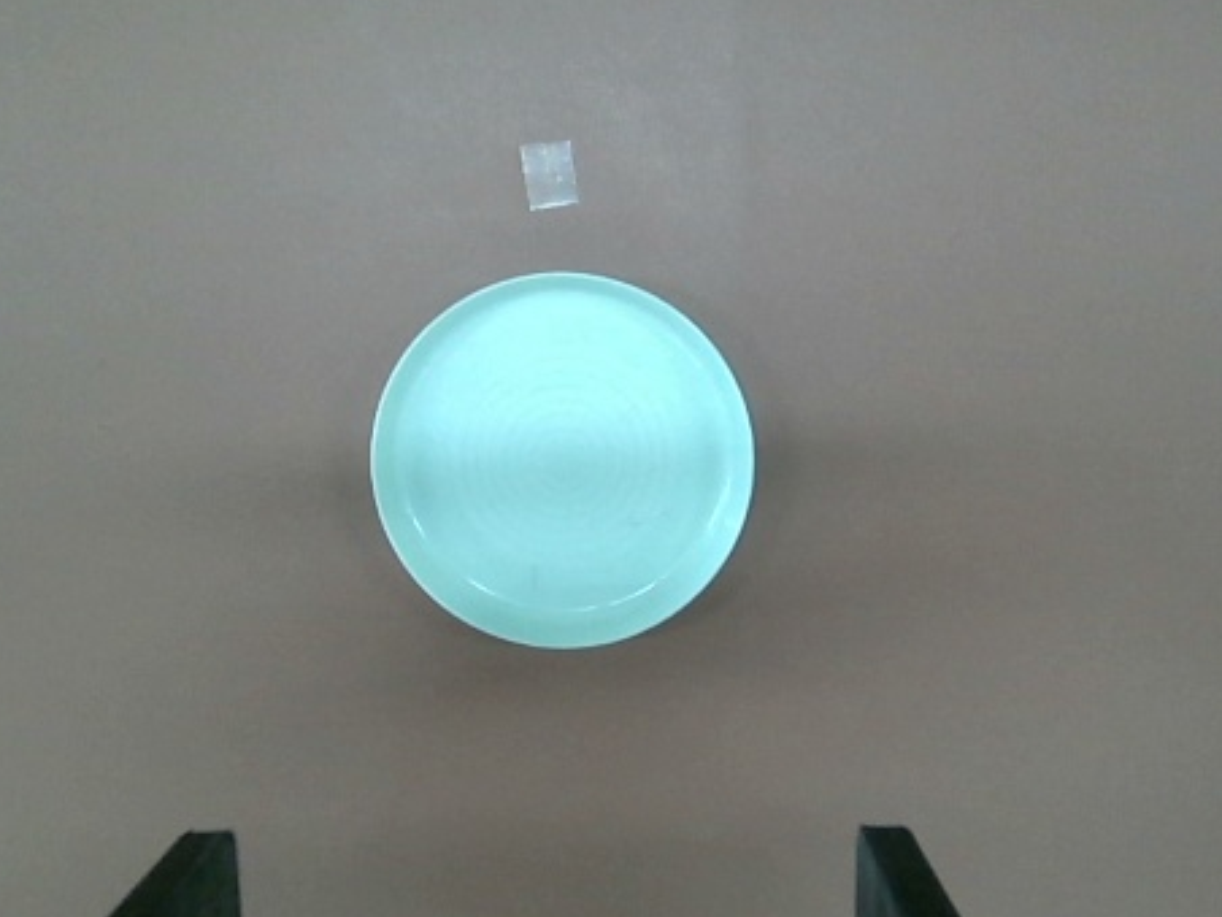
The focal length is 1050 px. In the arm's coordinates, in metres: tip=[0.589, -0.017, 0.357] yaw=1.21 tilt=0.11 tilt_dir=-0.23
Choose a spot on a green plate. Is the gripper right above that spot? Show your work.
Green plate: at (563, 461)
Going straight down, the gripper lands at: (582, 437)
Offset right in the image ≈ -0.009 m
Offset up in the image ≈ -0.012 m
Image right, in the arm's axes = (cos(yaw), sin(yaw)) = (cos(1.21), sin(1.21)) = (0.353, 0.936)
Image up, in the arm's axes = (-sin(yaw), cos(yaw)) = (-0.936, 0.353)
Move = offset right × image right + offset up × image up = -0.009 × (0.353, 0.936) + (-0.012) × (-0.936, 0.353) = (0.008, -0.013) m
Goal = tip + move = (0.589, -0.017) + (0.008, -0.013) = (0.597, -0.030) m
Distance to move = √(0.008² + (-0.013)²) = 0.015 m
Lined up (within 0.02 m)? 0.015 < 0.02, so yes
